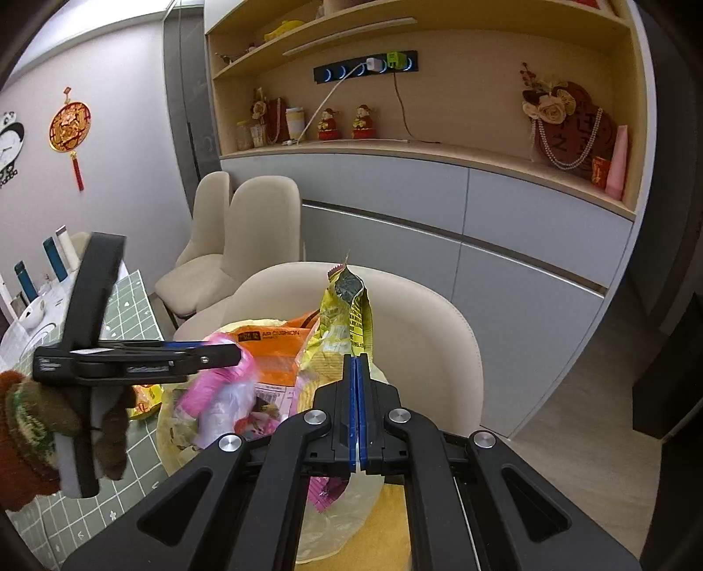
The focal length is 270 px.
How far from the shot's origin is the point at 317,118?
1.04 meters

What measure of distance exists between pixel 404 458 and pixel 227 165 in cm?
146.2

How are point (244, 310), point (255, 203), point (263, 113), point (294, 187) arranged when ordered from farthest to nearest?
point (263, 113) > point (255, 203) > point (294, 187) > point (244, 310)

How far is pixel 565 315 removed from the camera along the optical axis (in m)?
0.54

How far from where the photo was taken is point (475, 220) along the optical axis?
60.0cm

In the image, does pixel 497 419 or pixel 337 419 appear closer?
pixel 337 419

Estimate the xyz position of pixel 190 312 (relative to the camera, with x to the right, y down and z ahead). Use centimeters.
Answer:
(-71.6, 7.6, 105.6)

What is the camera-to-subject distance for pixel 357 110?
2.828 feet

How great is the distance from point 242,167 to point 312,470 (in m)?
1.31

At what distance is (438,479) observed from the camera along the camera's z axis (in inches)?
2.01

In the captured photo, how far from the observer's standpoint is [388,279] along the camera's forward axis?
1.031ft

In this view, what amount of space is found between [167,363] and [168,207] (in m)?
2.22

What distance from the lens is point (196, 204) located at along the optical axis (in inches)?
49.68

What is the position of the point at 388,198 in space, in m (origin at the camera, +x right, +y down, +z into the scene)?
(0.102, -0.273, 0.732)

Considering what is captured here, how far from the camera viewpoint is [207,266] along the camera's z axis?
129.2 centimetres

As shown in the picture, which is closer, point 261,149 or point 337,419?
point 337,419

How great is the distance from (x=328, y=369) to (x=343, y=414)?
5.7cm

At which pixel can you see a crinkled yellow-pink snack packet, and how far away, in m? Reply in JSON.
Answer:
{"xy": [347, 316], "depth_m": 0.147}
